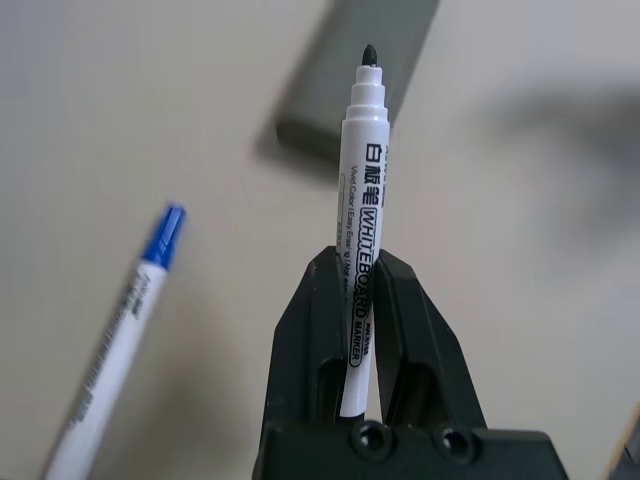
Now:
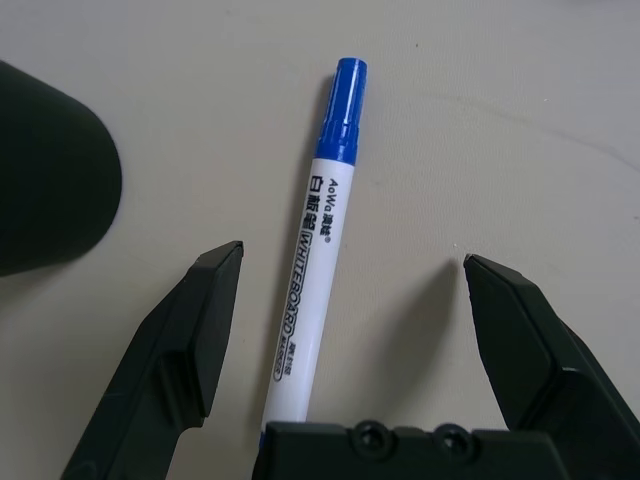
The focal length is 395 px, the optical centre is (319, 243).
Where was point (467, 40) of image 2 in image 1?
[253, 204]
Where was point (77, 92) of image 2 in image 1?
out of view
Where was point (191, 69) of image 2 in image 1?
[69, 201]
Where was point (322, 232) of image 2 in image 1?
[133, 312]
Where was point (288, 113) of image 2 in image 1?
[131, 235]
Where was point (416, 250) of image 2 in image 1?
[205, 333]
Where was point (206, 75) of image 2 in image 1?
[79, 205]
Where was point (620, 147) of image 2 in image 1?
hidden
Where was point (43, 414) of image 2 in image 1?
out of view
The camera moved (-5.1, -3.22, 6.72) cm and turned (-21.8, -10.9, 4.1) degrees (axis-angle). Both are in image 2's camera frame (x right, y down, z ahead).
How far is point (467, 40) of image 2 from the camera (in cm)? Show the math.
Match in image 1: (253, 204)
Lens distortion: small
Without the rotation = (253, 204) rotated by (21.8, 10.9, -4.1) degrees = (318, 42)
Shift in x = 318 - 467 = -149 px
Pixels from centre = 318 - 319 = -1 px
Depth = (focal length * move right - pixels from centre * move ahead) / shift = (395 * (-5.1) - (-1) * 6.72) / (-149) = (-2014.5 - (-6.72)) / (-149) = -2007.78 / (-149) = 13.5 cm
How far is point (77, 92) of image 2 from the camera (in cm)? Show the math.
Match in image 1: out of view, so can't triangulate
Depth ~ 14.1 cm
